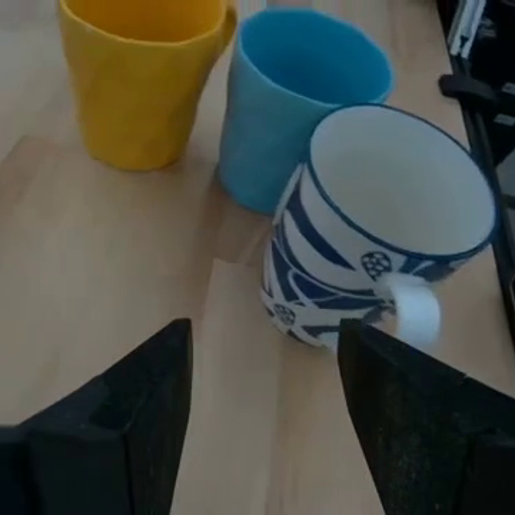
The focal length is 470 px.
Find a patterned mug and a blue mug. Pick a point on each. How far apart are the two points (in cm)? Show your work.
Patterned mug: pixel (386, 219), depth: about 20.6 cm
Blue mug: pixel (309, 66), depth: about 28.7 cm
Difference across the image: about 10.5 cm
Depth difference = 28.7 - 20.6 = 8.1 cm
Distance = sqrt(difference across the image^2 + depth difference^2) = sqrt(10.5^2 + 8.1^2) = 13.3 cm
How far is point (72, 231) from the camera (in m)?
0.27
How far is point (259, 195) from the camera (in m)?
0.29
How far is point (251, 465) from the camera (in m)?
0.22
